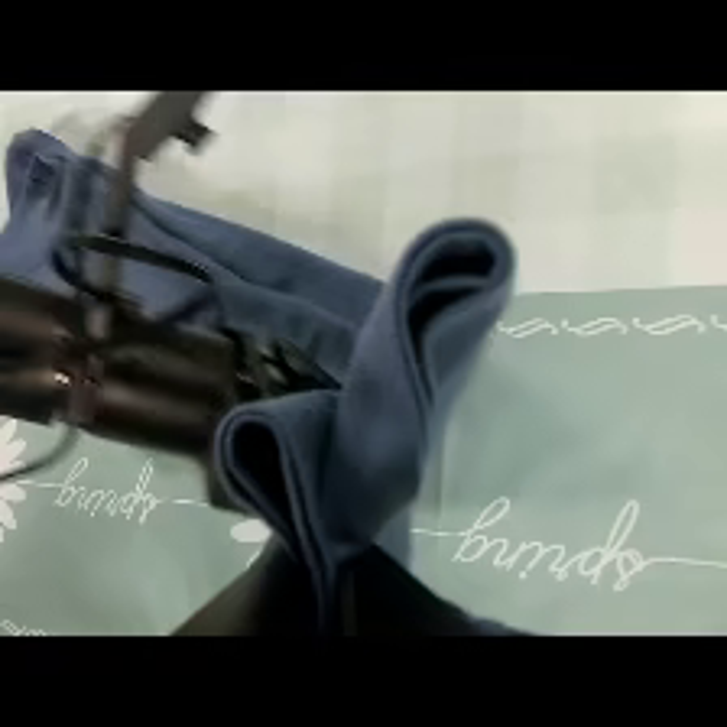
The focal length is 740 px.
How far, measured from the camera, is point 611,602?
0.38 meters

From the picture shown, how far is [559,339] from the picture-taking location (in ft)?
1.30

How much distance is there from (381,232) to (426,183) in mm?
38

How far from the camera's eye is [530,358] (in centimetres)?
40.2

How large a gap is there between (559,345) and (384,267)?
114 millimetres

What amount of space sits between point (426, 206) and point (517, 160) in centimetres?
5.6

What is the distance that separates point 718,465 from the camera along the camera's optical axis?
1.173 ft

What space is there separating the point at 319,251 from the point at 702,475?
0.819ft

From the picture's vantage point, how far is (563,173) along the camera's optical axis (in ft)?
1.31

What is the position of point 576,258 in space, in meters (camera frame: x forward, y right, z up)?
(0.394, 0.138, 0.077)

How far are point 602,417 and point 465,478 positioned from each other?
0.261ft

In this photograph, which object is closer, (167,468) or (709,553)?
(709,553)

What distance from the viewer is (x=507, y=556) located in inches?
15.84

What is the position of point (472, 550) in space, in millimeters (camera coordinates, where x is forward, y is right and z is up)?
(412, 87, -81)

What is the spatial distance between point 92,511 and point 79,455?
43 mm

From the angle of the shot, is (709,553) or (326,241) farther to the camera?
(326,241)

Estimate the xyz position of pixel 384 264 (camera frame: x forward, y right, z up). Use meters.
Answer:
(0.447, 0.041, 0.084)

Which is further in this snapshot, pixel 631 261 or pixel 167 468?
pixel 167 468

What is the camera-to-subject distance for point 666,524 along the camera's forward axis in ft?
1.20

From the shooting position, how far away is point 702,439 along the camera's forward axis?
0.36 metres

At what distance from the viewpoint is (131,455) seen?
53.1cm
